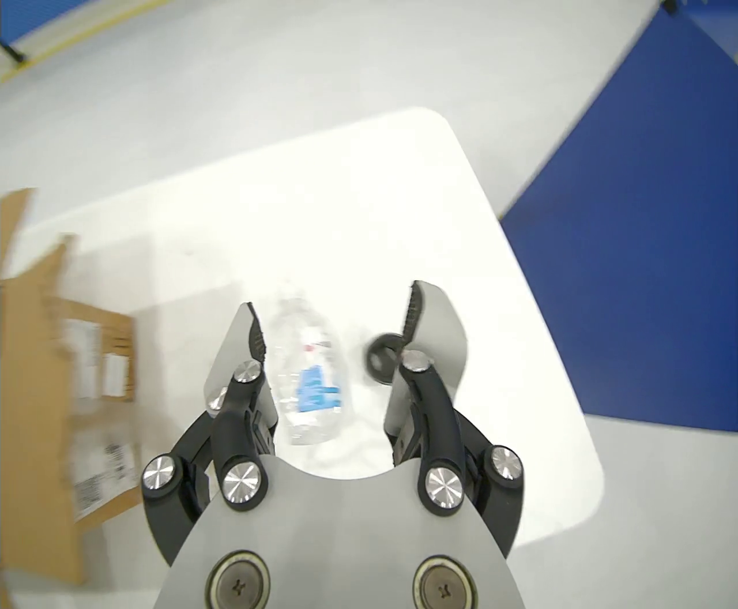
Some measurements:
<question>Distance from camera: which is greater, the spot at pixel (192, 362) or the spot at pixel (533, 60)?
[A] the spot at pixel (192, 362)
[B] the spot at pixel (533, 60)</question>
<answer>[B]</answer>
<question>Give me the difference in range between the spot at pixel (310, 203) and the spot at pixel (369, 363), the first being farther.
[A] 27.3 cm
[B] 18.2 cm
[C] 8.1 cm
[D] 12.2 cm</question>
<answer>[C]</answer>
<question>Work out how far the spot at pixel (362, 358) is from the camera's viewpoint.
[A] 12.3 cm
[B] 20.5 cm
[C] 34.1 cm</question>
<answer>[C]</answer>
<question>Where along the depth axis is the spot at pixel (463, 391), counting from the camera?
[A] 31.9 cm
[B] 22.3 cm
[C] 15.5 cm
[D] 45.7 cm</question>
<answer>[A]</answer>
